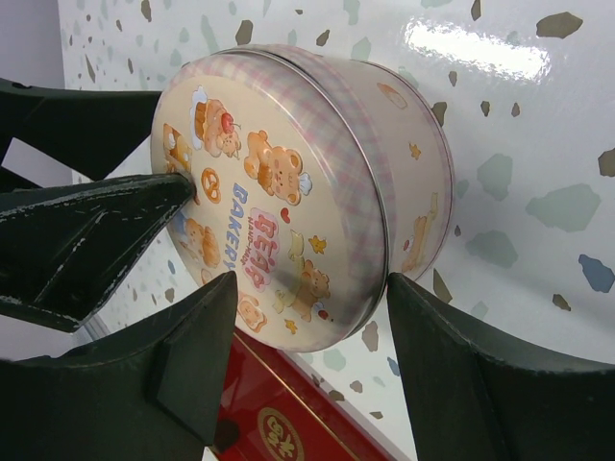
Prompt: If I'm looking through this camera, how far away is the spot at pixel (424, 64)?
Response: 168 mm

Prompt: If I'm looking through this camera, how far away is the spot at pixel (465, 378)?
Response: 75 mm

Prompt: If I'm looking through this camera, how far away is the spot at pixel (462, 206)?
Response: 172 mm

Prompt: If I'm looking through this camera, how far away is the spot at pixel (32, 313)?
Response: 154 mm

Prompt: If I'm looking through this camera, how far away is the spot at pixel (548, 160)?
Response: 145 mm

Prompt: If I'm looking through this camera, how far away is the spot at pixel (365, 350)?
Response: 232 mm

